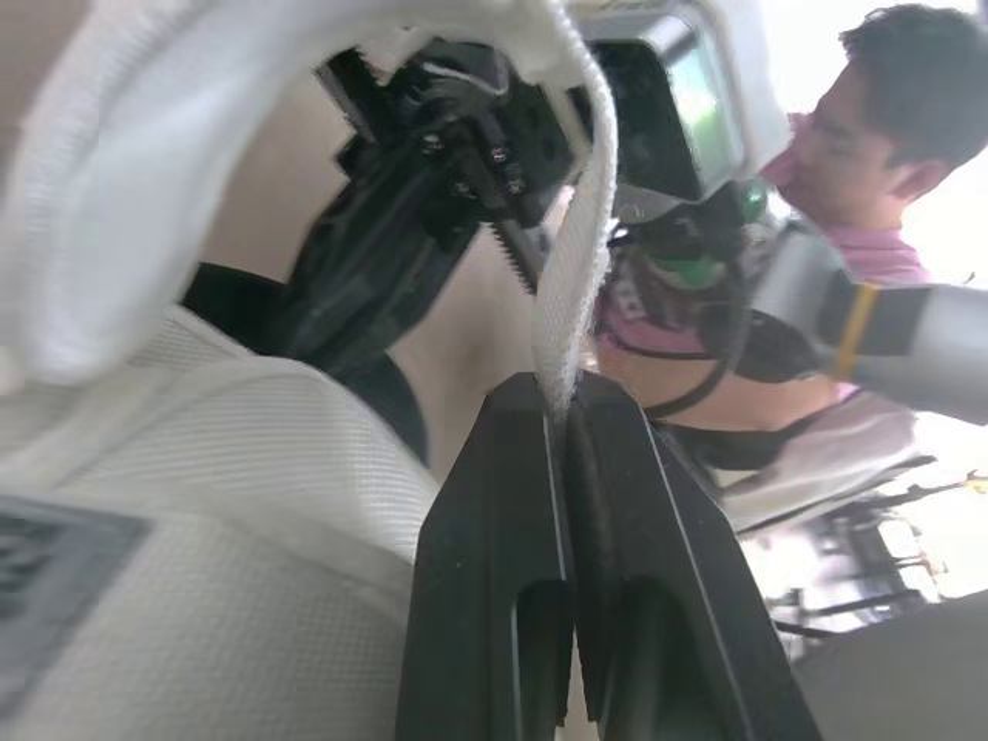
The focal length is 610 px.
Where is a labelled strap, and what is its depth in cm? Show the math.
Pixel: (866, 300)
Opposite edges: (838, 380), (870, 285)
Span in pixels = √((870 − 838)² + (380 − 285)²) = 100 px
Real span ≈ 5.0 cm
Distance from the camera = focal length × real span / span in pixels = 610 × 5.0 / 100 = 30.5 cm
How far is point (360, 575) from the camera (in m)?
0.083
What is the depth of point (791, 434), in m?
0.957
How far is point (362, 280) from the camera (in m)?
0.142
